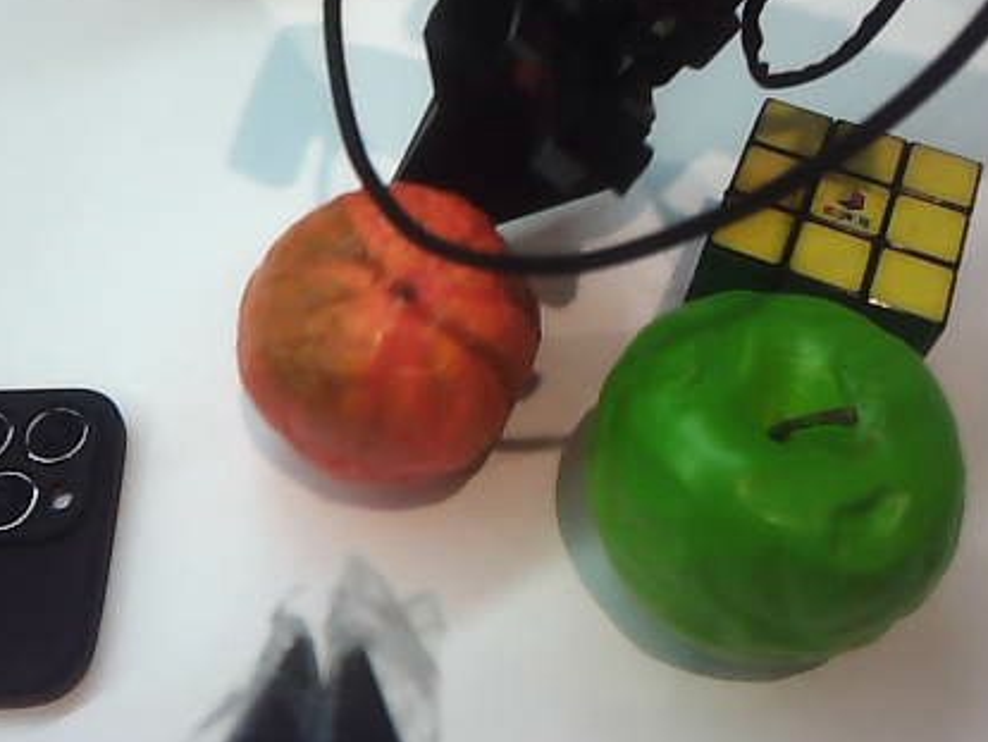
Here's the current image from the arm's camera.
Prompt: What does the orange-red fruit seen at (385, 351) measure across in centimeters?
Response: 6.9 cm

